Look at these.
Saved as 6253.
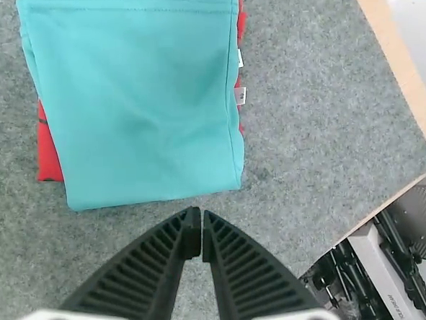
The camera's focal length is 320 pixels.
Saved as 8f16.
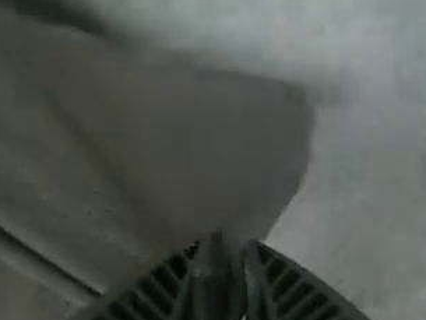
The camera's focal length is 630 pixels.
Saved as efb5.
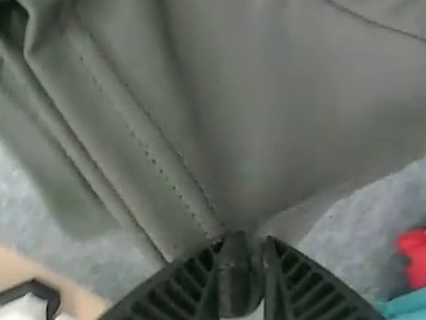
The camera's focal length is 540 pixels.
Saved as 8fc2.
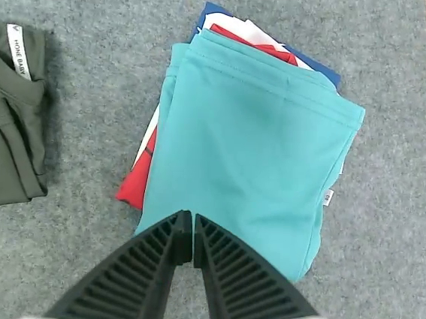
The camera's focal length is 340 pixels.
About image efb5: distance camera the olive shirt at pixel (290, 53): About 20.9cm.
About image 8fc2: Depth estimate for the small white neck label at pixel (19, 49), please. About 27.6cm.
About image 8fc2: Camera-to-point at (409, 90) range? About 37.9cm.
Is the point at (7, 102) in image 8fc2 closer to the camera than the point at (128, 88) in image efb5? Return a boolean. False
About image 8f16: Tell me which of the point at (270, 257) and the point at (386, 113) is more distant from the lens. The point at (386, 113).
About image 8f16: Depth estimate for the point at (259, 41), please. About 25.8cm.
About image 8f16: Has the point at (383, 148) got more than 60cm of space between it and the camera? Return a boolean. False
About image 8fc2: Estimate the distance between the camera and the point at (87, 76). About 28.9cm.
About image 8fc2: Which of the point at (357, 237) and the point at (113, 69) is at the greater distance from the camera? The point at (357, 237).
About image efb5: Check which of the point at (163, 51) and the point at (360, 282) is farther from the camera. The point at (360, 282).
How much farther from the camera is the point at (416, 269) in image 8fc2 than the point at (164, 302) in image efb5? 26.8cm.
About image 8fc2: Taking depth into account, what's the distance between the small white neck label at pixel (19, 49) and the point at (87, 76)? About 5.4cm.
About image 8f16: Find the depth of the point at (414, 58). About 27.7cm.
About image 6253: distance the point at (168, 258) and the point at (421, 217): About 99.7cm.
